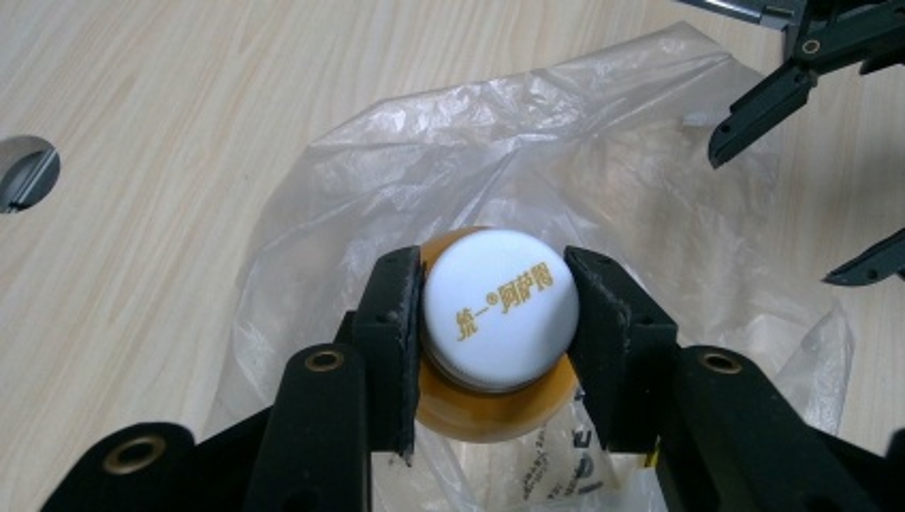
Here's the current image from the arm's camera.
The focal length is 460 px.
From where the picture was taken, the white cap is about 9.0 cm away.
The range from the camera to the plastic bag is 27.4 cm.
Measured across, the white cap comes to 3.0 cm.
